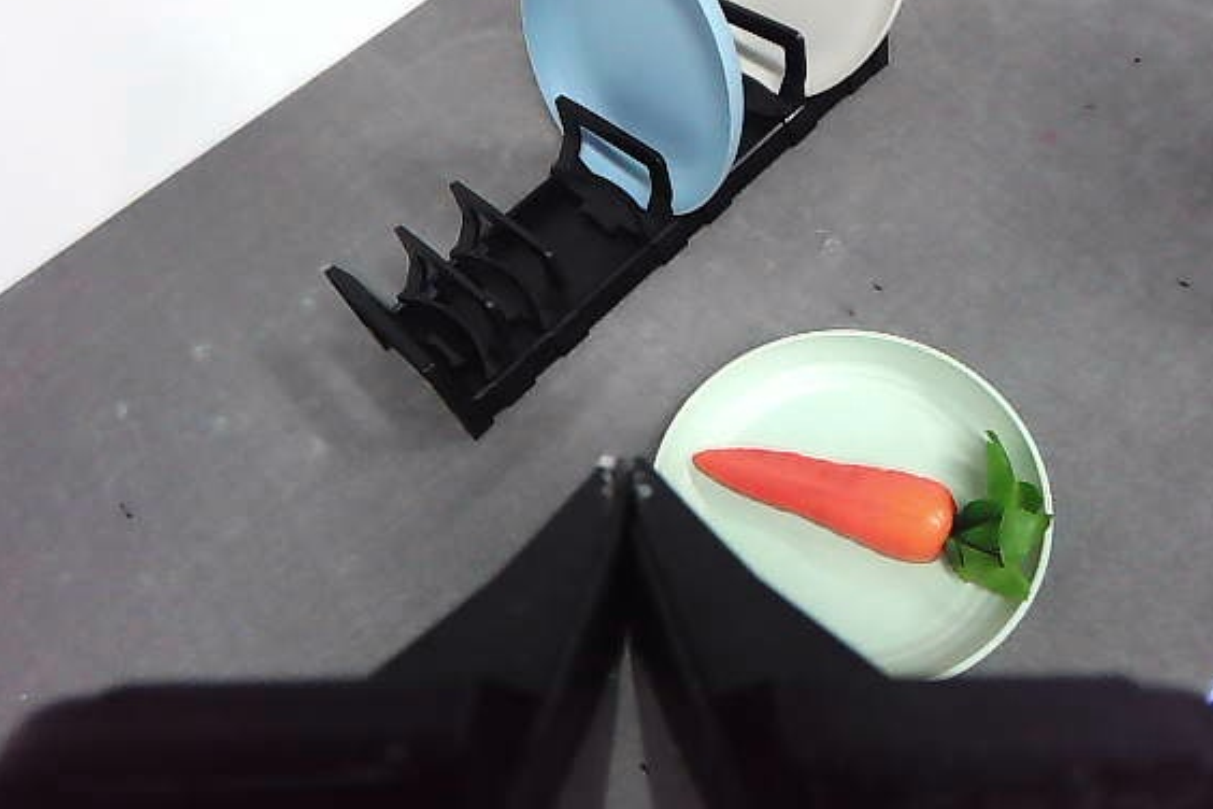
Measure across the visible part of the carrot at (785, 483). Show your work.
Real size ≈ 13.9 cm
Opposite edges: (693, 458), (950, 528)
Apparent size = √((950 − 693)² + (528 − 458)²) = 266 px
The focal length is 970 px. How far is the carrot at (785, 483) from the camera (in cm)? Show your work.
Depth = focal length × real size ÷ apparent size = 970 × 13.9 ÷ 266 = 50.7 cm
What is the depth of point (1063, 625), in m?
0.467
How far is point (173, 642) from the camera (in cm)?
56.8
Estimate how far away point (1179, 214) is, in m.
0.585
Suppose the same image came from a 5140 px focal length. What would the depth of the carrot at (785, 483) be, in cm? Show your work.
Depth = focal length × real size ÷ apparent size = 5140 × 13.9 ÷ 266 = 268.6 cm
